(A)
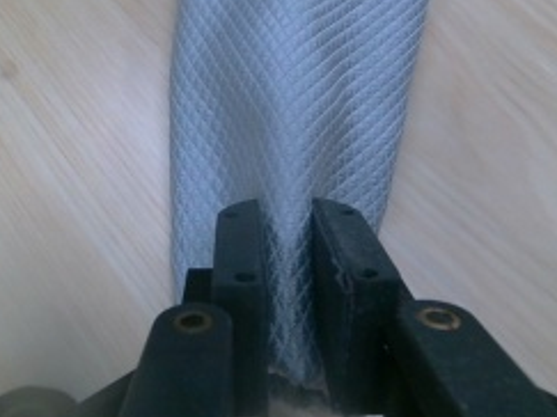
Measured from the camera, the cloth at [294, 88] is 113 mm away.
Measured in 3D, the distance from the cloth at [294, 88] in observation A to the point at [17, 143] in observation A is 78 mm.
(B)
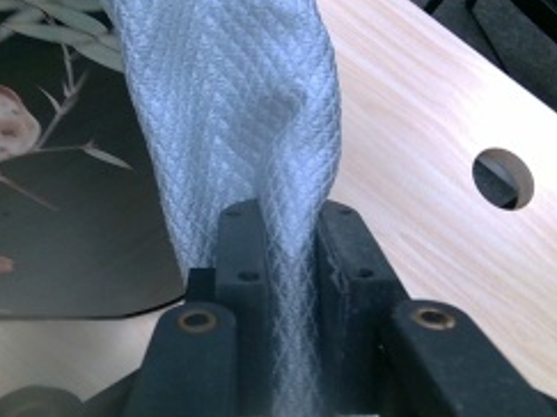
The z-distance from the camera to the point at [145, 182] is 162 mm.
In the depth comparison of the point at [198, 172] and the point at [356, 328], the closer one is the point at [356, 328].
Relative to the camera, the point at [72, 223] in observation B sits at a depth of 181 mm.
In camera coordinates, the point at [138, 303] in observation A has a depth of 120 mm.
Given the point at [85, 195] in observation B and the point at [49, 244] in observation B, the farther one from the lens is the point at [49, 244] in observation B.
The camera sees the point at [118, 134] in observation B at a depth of 140 mm.
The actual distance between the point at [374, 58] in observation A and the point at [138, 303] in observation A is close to 86 mm.
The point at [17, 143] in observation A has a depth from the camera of 131 mm.
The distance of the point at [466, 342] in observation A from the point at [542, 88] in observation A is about 119 mm.
